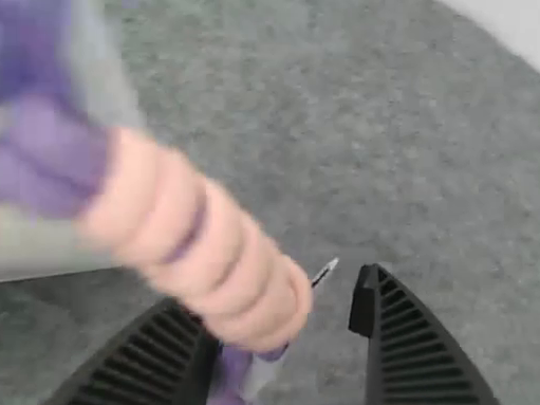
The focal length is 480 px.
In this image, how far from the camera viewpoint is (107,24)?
0.30 meters

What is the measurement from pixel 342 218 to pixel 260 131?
7.9 centimetres

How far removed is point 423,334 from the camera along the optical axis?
0.10 metres

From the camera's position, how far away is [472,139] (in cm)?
37.1

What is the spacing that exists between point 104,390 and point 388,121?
30.5 centimetres

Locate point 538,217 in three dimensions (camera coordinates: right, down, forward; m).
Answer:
(0.208, 0.011, 0.365)

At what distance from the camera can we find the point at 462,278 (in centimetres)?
32.4

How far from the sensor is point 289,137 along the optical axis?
319mm

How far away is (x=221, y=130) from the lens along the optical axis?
0.30 meters

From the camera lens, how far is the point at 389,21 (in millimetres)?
385

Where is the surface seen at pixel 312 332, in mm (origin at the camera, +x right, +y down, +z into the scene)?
(25, 76, 280)

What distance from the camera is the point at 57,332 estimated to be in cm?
24.0

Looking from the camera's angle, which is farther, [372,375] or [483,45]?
[483,45]

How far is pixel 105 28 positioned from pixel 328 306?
22.1 cm

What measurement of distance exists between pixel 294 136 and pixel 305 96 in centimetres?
3.4

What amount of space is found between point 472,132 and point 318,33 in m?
0.14

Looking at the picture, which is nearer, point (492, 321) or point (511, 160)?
point (492, 321)

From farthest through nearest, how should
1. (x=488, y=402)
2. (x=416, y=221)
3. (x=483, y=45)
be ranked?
(x=483, y=45) → (x=416, y=221) → (x=488, y=402)

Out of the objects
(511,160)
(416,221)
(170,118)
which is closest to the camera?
(170,118)

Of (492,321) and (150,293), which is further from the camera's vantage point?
(492,321)

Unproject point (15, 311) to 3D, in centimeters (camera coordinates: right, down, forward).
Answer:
(-12.3, 5.3, 23.7)

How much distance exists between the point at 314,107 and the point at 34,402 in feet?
0.78

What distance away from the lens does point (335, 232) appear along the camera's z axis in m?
0.31
